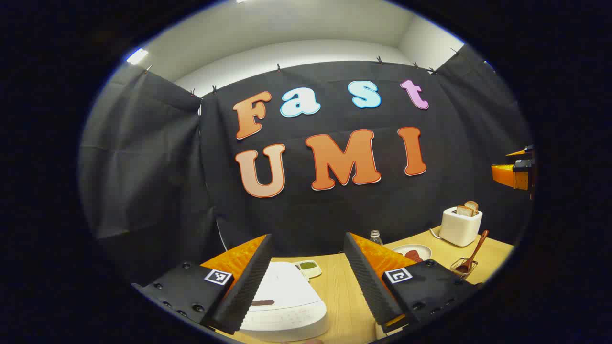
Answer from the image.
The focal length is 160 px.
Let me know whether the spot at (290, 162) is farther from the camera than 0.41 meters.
yes
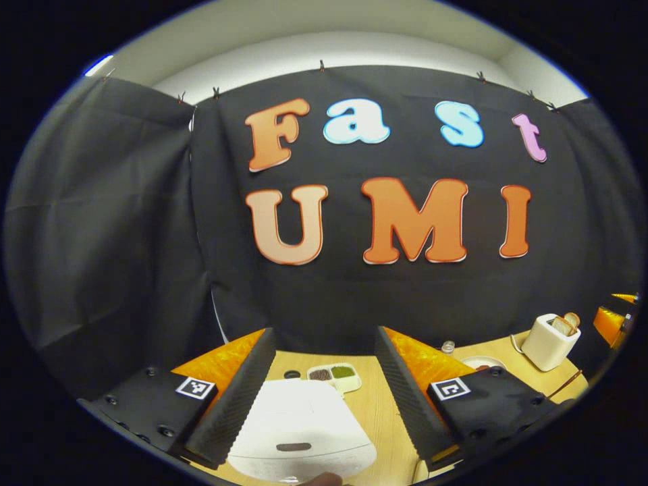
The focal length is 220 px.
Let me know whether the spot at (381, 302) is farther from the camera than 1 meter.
no
